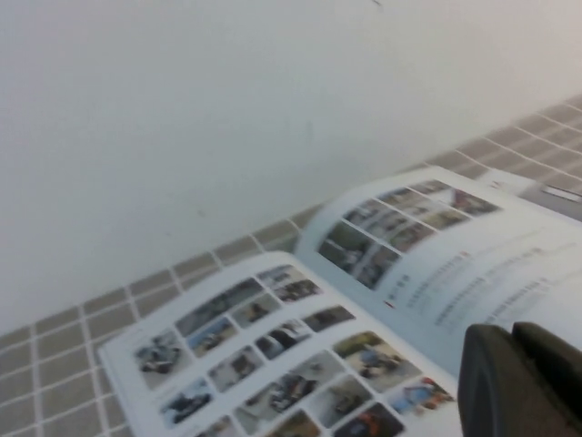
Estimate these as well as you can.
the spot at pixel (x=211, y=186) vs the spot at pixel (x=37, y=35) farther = The spot at pixel (x=211, y=186).
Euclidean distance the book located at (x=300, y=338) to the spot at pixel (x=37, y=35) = 31 centimeters.
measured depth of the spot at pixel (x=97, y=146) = 50 centimeters.
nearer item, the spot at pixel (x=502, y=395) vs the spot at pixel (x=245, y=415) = The spot at pixel (x=502, y=395).
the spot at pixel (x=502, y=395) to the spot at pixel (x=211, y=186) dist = 51 centimeters.
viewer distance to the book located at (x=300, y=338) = 44 centimeters.
